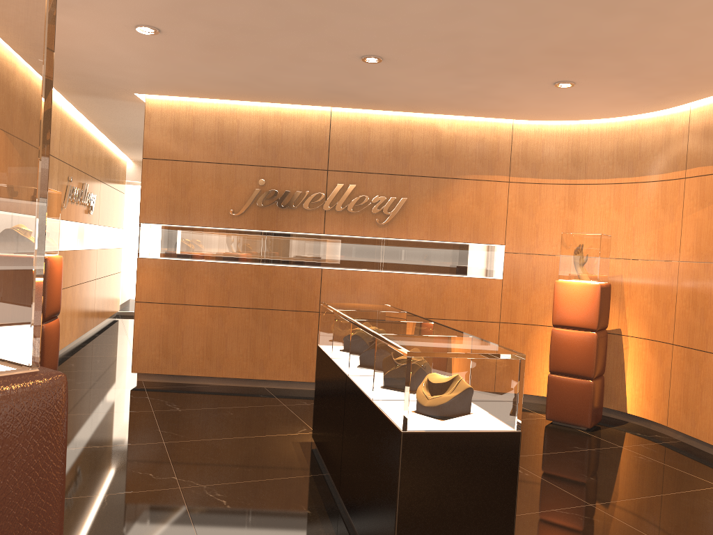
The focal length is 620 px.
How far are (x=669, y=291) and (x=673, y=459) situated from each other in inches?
66.9

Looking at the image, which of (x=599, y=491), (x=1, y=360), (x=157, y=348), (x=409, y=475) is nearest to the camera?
(x=1, y=360)

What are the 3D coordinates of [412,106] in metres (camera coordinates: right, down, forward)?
(0.62, -1.78, 6.85)

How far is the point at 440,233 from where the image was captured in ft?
23.9

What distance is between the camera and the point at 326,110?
23.6ft

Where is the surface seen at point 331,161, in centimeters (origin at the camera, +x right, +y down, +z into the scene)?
(-30, -124, 721)

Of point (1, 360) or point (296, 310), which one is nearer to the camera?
point (1, 360)

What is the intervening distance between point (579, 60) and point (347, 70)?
6.53 feet

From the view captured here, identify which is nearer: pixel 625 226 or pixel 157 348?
pixel 625 226

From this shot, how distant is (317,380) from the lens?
5.18m

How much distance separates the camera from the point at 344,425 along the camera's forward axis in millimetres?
4068

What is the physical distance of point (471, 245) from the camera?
730 centimetres

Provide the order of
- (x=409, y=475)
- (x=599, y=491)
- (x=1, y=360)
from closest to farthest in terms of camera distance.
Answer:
(x=1, y=360) < (x=409, y=475) < (x=599, y=491)

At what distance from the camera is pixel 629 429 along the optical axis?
252 inches

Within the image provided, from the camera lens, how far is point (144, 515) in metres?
3.74

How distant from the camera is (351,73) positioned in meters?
5.71

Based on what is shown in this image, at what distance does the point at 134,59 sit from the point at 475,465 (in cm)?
474

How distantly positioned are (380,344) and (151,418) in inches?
132

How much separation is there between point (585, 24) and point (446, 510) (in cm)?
329

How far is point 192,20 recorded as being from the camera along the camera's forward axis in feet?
15.1

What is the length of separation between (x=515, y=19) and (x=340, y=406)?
114 inches

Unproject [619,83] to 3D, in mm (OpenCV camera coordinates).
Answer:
(2354, -1643, 5529)

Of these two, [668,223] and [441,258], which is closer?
[668,223]
